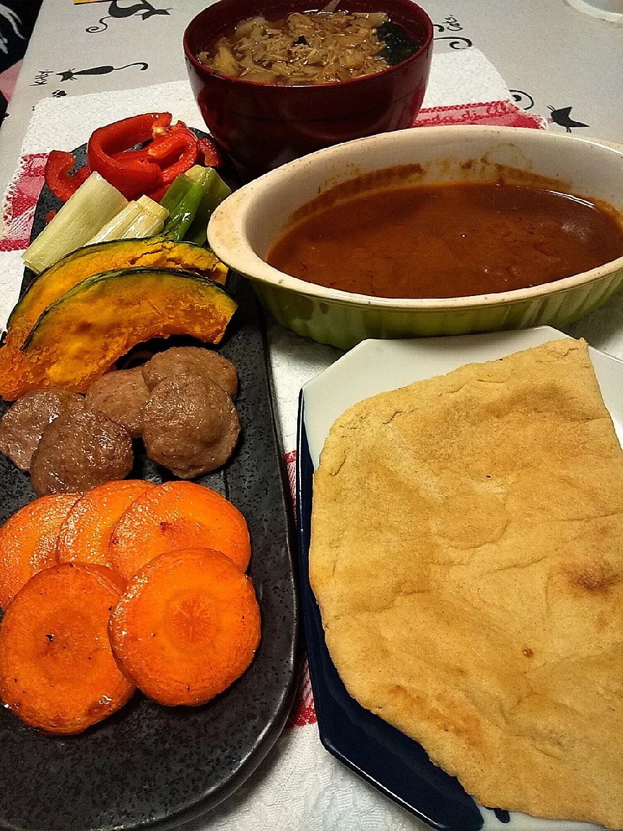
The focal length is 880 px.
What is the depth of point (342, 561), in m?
0.292
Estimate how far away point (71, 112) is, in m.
0.528
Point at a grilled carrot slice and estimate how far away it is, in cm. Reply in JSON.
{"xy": [186, 626], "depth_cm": 28.1}
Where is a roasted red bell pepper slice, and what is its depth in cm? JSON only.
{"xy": [122, 141], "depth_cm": 44.2}
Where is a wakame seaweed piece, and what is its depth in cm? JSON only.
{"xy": [395, 43], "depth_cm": 41.3}
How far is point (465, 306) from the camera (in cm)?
32.3
